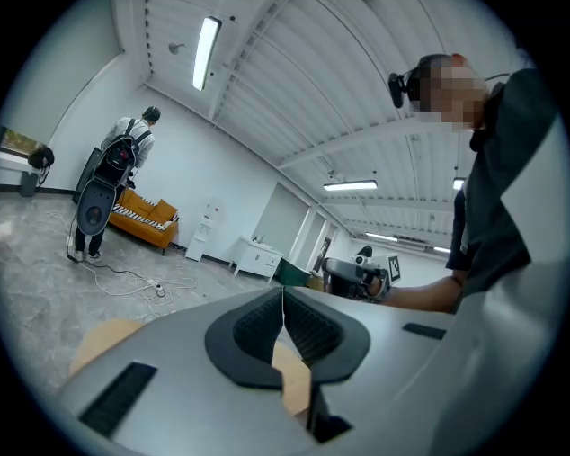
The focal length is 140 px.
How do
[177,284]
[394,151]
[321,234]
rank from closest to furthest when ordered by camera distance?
[177,284] → [394,151] → [321,234]

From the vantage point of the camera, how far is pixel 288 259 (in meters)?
4.209

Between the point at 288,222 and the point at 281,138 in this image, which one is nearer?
the point at 281,138

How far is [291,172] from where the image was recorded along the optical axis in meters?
3.454

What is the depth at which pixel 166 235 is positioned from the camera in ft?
5.836

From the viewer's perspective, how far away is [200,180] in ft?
8.022

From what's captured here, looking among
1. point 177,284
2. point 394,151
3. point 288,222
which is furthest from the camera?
point 288,222

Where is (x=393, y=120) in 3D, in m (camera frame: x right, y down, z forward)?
(1.362, -1.331, 1.141)

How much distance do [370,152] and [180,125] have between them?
368.9 centimetres

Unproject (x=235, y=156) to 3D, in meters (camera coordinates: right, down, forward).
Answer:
(-1.142, -1.629, 2.772)

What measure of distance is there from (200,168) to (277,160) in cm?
179.6

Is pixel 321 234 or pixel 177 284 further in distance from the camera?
pixel 321 234

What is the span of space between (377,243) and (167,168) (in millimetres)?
7003

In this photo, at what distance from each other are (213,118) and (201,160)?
95.0cm

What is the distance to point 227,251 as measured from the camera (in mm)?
3010

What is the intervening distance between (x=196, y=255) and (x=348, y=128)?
340.3 centimetres

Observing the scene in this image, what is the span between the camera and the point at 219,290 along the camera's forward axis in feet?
6.044

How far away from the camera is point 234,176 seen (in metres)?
2.843

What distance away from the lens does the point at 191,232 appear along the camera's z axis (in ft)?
8.168

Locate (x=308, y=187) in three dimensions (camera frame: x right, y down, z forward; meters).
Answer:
(0.706, -1.199, 3.868)

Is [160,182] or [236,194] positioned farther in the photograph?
[236,194]

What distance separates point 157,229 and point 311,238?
14.036 ft

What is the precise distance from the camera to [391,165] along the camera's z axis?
1.817 m
